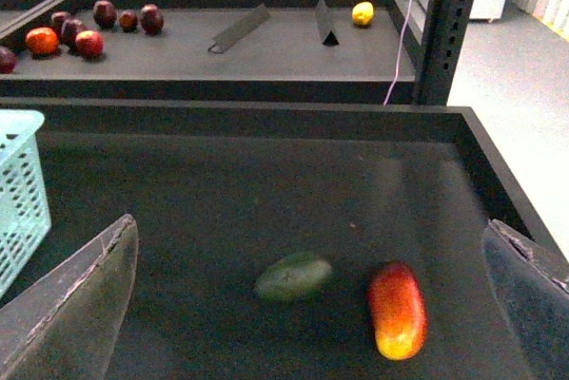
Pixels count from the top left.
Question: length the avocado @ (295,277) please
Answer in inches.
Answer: The true length of the avocado @ (295,277), not its pixel size, is 4 inches.

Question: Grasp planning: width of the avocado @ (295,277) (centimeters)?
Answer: The span of the avocado @ (295,277) from edge to edge is 5 centimeters.

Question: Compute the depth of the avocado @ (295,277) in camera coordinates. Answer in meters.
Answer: The avocado @ (295,277) has a depth from the camera of 0.51 meters.

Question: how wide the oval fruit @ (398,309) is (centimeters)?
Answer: To grasp the oval fruit @ (398,309), the gripper must open about 6 centimeters.

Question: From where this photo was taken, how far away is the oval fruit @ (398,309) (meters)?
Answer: The oval fruit @ (398,309) appears at a camera distance of 0.46 meters.

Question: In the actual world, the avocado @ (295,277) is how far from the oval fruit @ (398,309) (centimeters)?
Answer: The distance from the avocado @ (295,277) to the oval fruit @ (398,309) is 12 centimeters.

